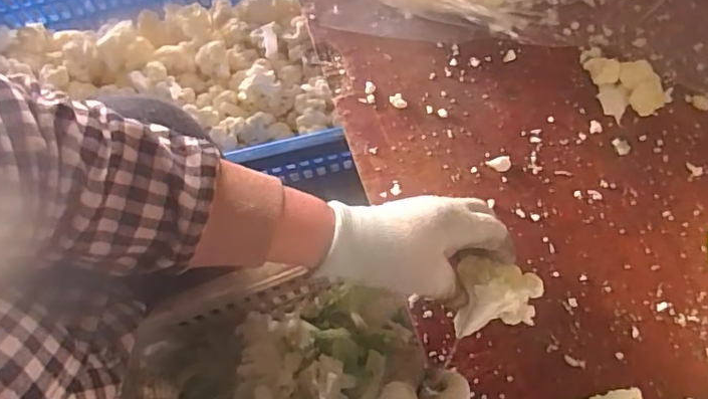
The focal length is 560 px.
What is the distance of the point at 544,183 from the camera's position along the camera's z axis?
49.3cm

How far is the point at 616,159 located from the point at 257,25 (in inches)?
20.87

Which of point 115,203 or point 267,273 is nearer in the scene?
point 115,203

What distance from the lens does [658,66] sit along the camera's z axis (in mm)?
521

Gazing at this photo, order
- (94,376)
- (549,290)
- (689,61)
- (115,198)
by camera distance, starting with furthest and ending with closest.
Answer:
(689,61)
(549,290)
(115,198)
(94,376)

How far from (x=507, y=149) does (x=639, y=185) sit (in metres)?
0.12

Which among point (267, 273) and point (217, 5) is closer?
point (267, 273)

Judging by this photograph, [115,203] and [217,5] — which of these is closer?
[115,203]

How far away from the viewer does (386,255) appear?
1.242 feet

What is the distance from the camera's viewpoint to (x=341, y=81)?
546mm

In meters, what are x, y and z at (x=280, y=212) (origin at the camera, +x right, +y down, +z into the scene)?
(-0.049, 0.009, 0.379)

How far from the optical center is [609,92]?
501 mm

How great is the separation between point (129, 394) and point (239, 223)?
295mm

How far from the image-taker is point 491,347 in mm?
445

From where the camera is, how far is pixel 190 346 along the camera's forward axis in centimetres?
66.2

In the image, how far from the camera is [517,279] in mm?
421

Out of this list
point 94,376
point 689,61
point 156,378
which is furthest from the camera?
point 156,378

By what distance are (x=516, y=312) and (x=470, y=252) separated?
5.8cm

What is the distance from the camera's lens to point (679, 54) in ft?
1.71

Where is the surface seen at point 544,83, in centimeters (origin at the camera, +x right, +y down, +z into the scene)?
(18.2, -11.0, 52.5)

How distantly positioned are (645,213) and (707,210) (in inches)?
2.08

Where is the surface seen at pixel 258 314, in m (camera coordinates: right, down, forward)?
(-0.104, 0.126, 0.630)

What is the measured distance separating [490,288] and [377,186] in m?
0.14
